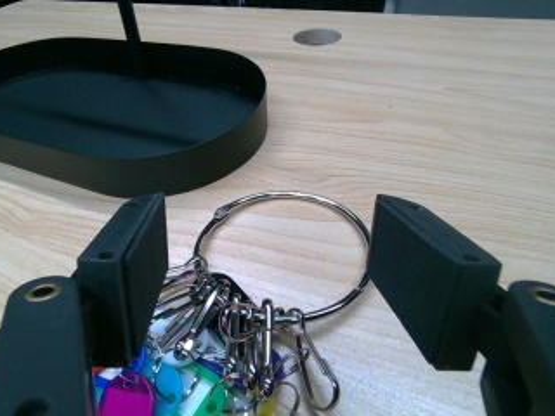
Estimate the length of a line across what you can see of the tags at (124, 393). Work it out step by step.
True size ≈ 1.8 cm
Edges: (104, 393), (155, 393)
Size in the image = 155 − 104 = 51 px
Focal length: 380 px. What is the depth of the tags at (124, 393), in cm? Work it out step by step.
Depth = focal length × true size ÷ size in the image = 380 × 1.8 ÷ 51 = 13.4 cm
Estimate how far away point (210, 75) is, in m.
0.322
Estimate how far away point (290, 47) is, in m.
0.379
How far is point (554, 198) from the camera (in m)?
0.197
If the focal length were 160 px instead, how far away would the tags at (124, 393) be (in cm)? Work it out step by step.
Depth = focal length × true size ÷ size in the image = 160 × 1.8 ÷ 51 = 5.6 cm
